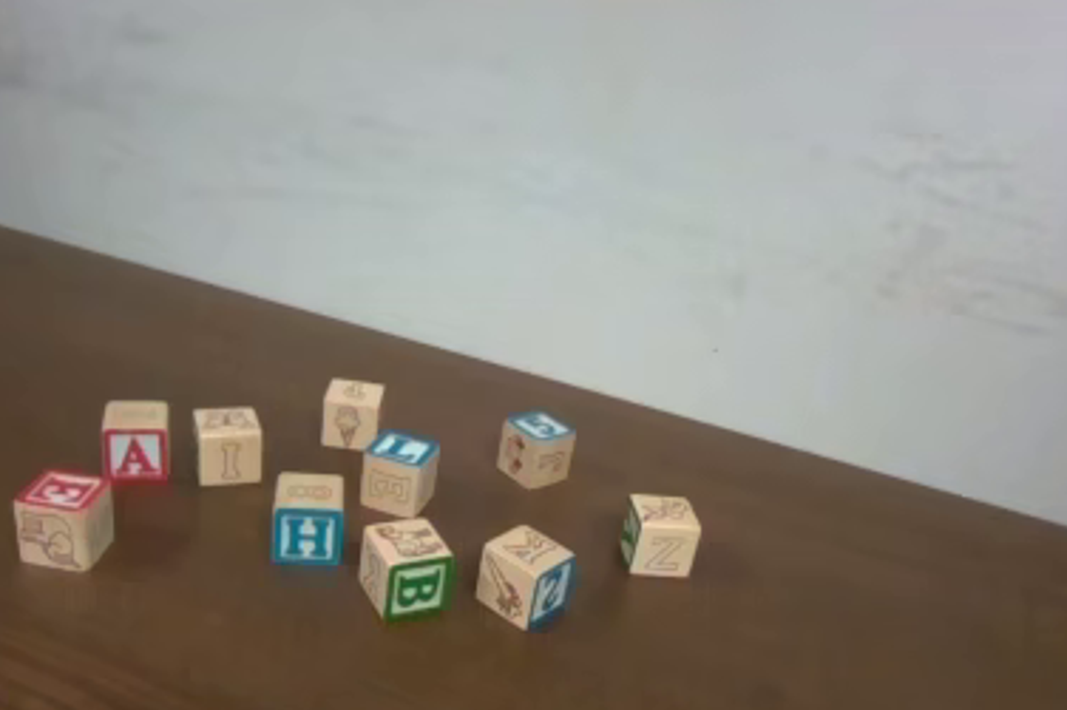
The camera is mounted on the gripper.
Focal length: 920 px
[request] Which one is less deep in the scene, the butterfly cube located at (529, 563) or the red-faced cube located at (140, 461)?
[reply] the butterfly cube
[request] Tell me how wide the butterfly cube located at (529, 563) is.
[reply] 46 millimetres
